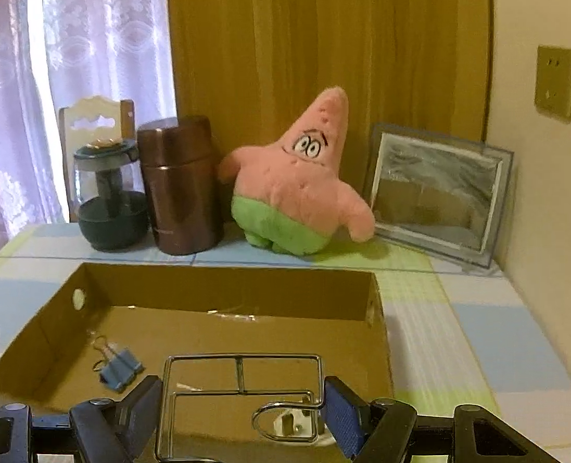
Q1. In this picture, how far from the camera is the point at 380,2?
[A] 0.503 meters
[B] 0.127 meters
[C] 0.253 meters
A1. [A] 0.503 meters

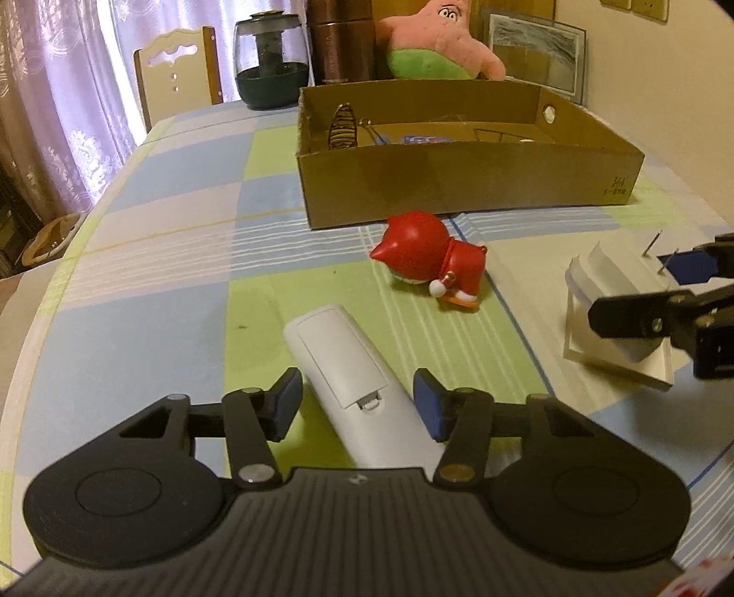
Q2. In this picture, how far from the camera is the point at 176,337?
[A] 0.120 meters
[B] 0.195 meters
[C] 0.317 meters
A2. [B] 0.195 meters

